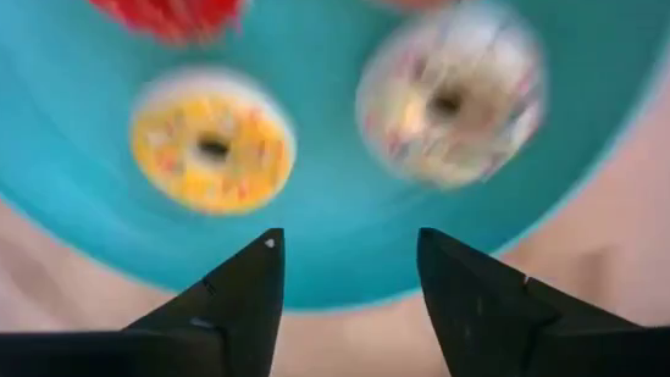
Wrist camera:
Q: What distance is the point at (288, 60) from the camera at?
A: 0.124m
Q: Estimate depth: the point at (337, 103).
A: 0.131m
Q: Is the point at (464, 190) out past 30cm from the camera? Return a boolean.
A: false
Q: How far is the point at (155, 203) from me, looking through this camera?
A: 0.155m
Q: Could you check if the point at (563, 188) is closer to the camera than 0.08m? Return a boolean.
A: false
